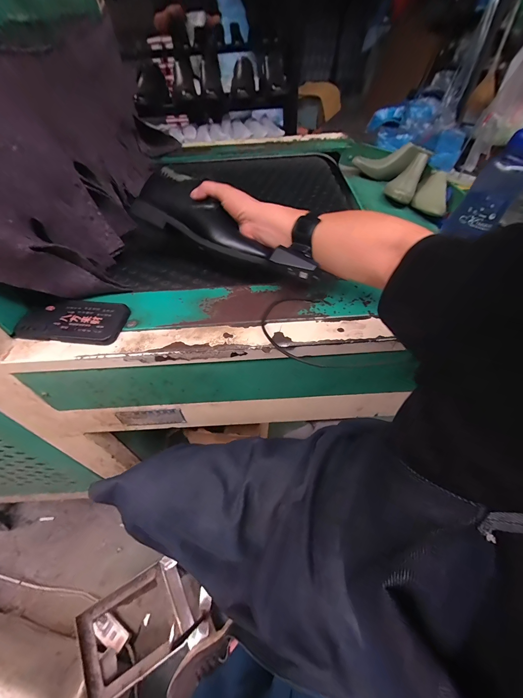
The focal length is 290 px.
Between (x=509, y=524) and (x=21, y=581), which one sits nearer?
(x=509, y=524)

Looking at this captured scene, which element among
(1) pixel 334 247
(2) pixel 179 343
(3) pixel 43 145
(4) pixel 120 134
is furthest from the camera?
(4) pixel 120 134

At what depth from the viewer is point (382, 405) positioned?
1.911 ft

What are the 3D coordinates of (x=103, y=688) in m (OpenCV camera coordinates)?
(-0.352, 0.756, 0.644)

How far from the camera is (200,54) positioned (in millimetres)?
2018

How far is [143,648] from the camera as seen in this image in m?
0.861

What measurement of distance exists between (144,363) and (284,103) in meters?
1.124

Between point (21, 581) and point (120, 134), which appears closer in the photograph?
point (120, 134)

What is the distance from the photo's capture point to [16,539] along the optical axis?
1.065 m

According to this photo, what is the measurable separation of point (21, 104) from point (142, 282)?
0.319 metres

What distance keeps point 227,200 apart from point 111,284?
0.787 feet

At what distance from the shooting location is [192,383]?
496mm

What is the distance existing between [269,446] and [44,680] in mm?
772

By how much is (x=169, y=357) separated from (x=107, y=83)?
0.827 m

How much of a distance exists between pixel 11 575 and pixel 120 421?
3.091 feet

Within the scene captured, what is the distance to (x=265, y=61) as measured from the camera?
102.4 centimetres

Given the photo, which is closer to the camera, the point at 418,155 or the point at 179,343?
the point at 179,343

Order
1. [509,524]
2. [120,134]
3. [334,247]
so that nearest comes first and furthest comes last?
[509,524], [334,247], [120,134]

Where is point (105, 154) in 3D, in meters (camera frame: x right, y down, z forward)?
(-0.380, -0.474, 0.703)

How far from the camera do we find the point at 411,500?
7.82 inches

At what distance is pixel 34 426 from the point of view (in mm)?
589

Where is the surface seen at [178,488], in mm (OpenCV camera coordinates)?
(-134, 225, 466)

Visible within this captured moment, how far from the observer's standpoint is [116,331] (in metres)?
0.450
